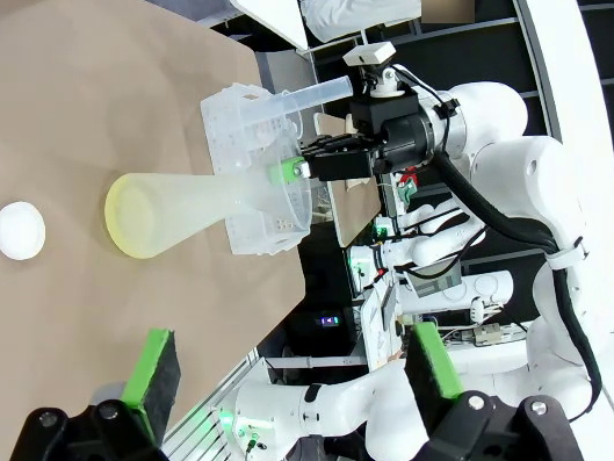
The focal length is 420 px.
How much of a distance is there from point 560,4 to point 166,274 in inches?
193.95

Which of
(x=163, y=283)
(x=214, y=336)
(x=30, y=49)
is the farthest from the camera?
(x=214, y=336)

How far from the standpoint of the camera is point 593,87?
3610 mm

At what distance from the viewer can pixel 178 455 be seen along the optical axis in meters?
0.653

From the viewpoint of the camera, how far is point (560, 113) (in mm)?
3815

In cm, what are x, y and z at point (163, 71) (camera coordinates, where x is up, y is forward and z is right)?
(24.0, 57.9, -21.7)

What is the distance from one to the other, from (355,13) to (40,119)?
7.170ft

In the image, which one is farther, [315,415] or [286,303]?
[286,303]

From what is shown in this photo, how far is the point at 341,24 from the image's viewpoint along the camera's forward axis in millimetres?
2232

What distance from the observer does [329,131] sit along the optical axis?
6.217ft

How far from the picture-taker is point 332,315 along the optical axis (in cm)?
268.8

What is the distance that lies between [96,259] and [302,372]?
2260 millimetres

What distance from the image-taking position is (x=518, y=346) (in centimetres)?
422.2

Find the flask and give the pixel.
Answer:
[174,214]

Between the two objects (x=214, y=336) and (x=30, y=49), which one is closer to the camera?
(x=30, y=49)

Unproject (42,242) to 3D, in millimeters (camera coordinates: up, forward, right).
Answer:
(-12, 342, -249)

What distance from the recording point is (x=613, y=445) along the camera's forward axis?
7.441ft

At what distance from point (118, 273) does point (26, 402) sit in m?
0.189
